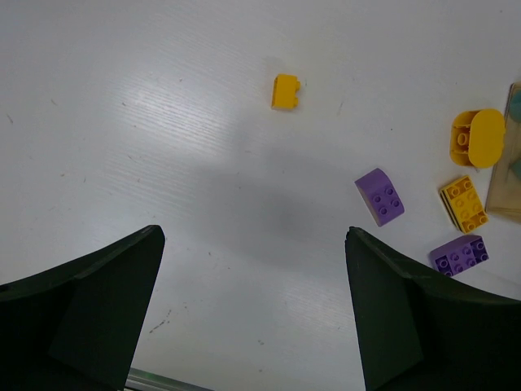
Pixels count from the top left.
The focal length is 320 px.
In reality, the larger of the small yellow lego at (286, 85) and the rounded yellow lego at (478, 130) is the rounded yellow lego.
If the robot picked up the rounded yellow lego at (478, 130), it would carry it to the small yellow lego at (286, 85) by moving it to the left in the frame.
